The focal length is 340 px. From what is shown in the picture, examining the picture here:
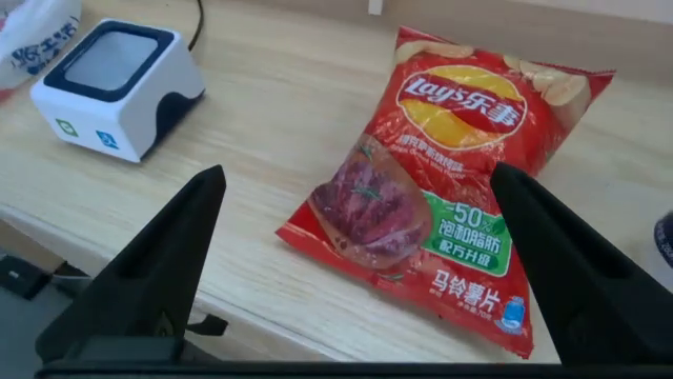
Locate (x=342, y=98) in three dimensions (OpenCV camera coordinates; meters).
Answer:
(0.009, -0.100, 0.365)

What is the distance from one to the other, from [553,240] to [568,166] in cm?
26.9

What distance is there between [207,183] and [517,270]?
0.182 m

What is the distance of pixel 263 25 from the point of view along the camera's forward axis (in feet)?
1.473

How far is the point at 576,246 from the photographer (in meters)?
0.086

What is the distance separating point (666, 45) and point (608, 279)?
0.485 meters

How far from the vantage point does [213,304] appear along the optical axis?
0.253m

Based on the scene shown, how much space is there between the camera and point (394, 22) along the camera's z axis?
44.0 cm

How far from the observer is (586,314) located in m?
0.077

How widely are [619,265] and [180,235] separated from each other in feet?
0.342

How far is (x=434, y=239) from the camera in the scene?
208 mm

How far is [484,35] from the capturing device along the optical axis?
414mm

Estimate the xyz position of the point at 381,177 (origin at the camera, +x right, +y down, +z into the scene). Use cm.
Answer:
(3.1, -1.0, 22.3)

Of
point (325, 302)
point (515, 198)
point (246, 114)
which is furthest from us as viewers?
point (246, 114)

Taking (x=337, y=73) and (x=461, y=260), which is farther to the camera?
(x=337, y=73)

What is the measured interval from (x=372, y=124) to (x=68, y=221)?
0.883 feet

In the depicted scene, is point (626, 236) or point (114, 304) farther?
point (626, 236)

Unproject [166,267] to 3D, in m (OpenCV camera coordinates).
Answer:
(-0.038, 0.017, 0.079)

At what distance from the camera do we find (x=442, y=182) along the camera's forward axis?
0.701 feet

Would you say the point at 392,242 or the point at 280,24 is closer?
the point at 392,242

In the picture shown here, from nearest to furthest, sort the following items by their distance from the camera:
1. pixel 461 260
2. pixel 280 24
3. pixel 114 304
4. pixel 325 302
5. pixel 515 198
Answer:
pixel 114 304 < pixel 515 198 < pixel 461 260 < pixel 325 302 < pixel 280 24

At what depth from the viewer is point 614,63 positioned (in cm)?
37.7

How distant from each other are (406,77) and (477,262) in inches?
5.42
